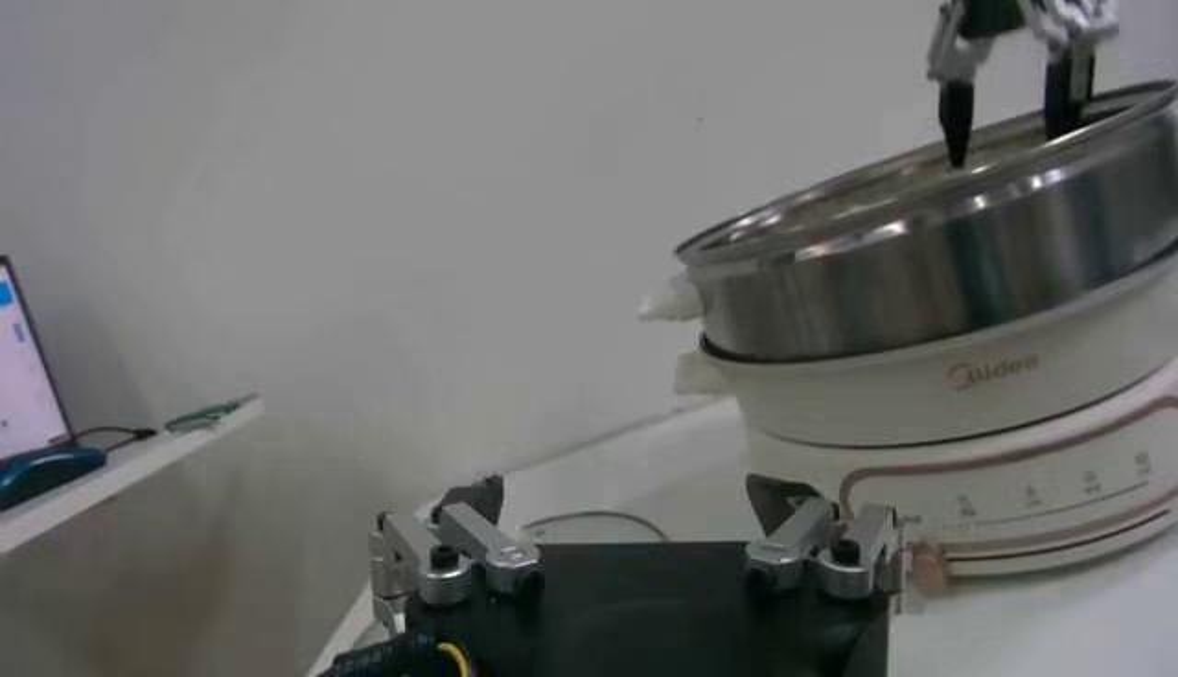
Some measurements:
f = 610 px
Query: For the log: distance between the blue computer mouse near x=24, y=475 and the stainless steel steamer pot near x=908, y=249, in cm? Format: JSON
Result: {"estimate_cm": 68.4}
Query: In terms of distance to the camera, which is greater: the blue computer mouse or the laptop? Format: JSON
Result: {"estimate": "laptop"}
